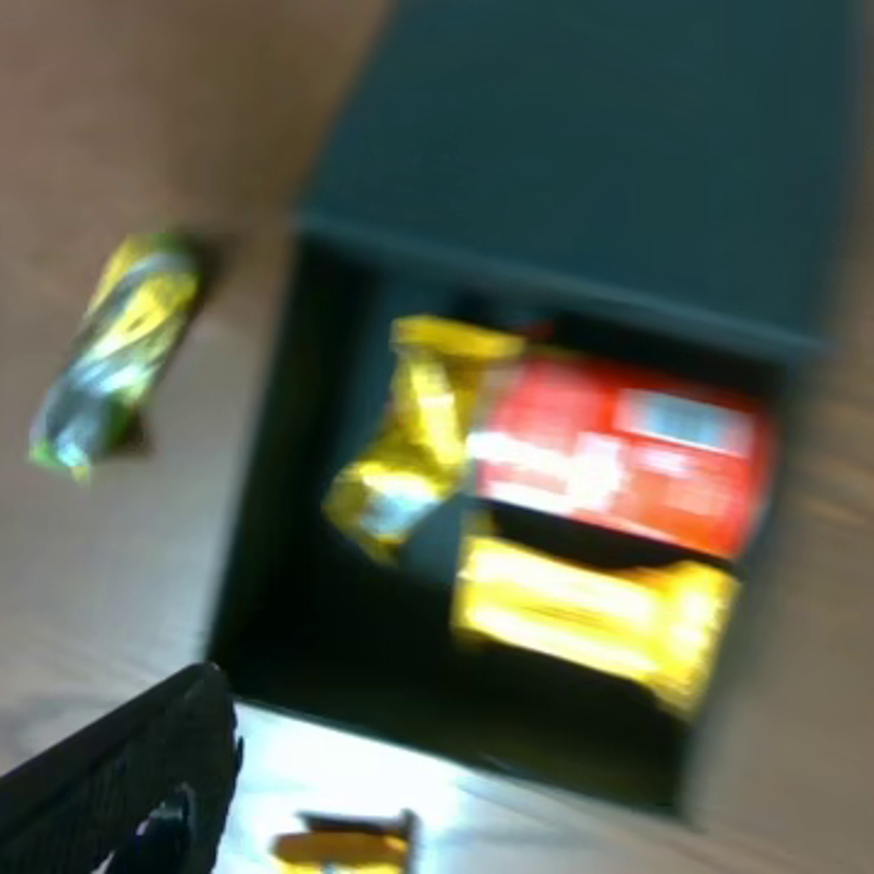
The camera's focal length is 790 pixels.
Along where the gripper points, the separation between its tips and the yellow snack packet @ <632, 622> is 192mm.
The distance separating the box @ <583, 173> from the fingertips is 241mm.
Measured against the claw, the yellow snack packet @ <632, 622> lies right.
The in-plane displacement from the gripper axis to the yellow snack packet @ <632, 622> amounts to 34mm right and 135mm down.
